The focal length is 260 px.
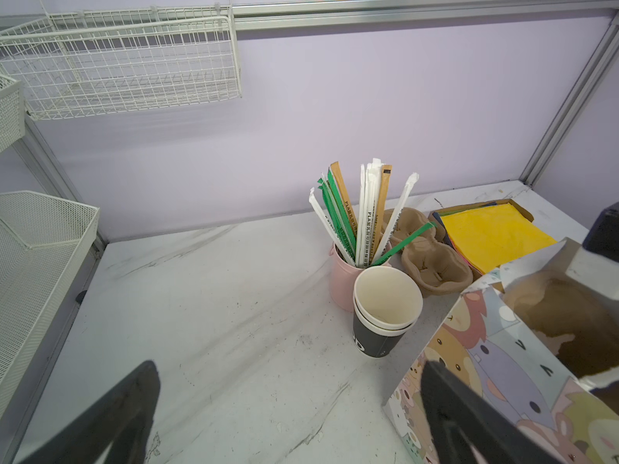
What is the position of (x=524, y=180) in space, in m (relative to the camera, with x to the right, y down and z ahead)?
(0.641, -0.145, 0.820)

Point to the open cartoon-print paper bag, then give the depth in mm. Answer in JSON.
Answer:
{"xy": [491, 361], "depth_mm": 184}

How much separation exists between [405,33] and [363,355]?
1.791ft

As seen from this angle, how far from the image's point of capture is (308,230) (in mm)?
628

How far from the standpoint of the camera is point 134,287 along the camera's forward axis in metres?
0.503

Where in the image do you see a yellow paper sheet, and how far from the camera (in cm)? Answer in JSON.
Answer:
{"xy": [491, 236], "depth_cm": 54.9}

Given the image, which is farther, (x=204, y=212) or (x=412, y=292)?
(x=204, y=212)

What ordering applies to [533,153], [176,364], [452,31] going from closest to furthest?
1. [176,364]
2. [452,31]
3. [533,153]

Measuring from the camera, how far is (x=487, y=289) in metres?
0.177

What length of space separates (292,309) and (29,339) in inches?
13.54

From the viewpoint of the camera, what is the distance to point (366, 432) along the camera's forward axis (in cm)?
35.5

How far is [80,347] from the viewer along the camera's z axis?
41.9cm

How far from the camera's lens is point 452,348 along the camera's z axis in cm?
21.3

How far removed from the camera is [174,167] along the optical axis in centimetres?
55.0

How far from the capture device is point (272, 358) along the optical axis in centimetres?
41.8

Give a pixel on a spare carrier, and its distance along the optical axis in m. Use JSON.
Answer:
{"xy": [431, 265], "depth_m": 0.537}

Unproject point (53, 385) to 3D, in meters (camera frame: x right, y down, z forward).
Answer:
(-0.395, 0.221, 0.379)

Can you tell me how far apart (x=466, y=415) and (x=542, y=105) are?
0.875m

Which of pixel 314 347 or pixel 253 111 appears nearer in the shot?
pixel 314 347

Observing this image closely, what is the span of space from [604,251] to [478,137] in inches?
25.12
